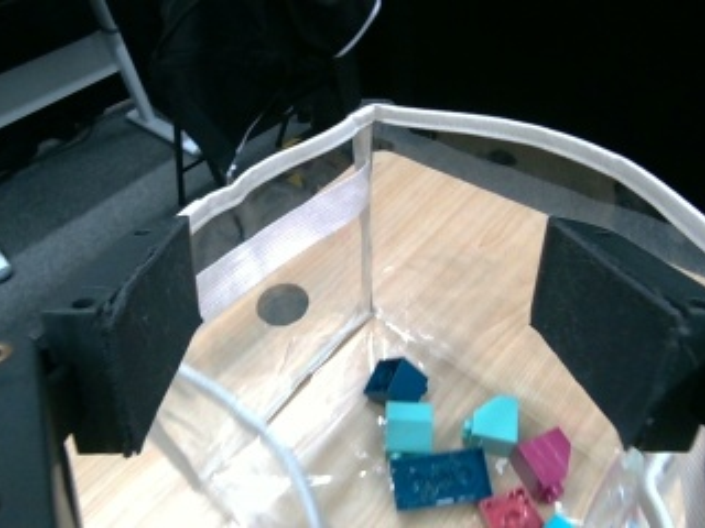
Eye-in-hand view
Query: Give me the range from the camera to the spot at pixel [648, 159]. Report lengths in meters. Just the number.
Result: 0.904
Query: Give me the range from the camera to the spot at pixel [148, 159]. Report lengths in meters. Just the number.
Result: 1.837
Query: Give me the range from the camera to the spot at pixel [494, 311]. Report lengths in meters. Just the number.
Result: 0.426
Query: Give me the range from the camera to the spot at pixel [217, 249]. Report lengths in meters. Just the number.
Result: 0.253
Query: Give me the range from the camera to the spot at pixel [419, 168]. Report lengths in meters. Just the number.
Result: 0.575
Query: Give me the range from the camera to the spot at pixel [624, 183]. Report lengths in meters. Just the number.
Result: 0.224
